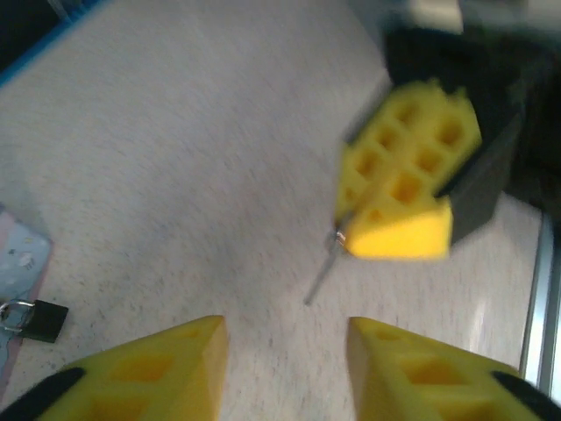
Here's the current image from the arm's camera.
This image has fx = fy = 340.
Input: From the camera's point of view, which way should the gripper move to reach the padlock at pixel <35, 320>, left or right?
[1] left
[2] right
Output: [1]
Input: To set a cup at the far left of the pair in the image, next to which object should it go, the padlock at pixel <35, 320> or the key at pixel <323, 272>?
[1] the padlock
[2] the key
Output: [1]
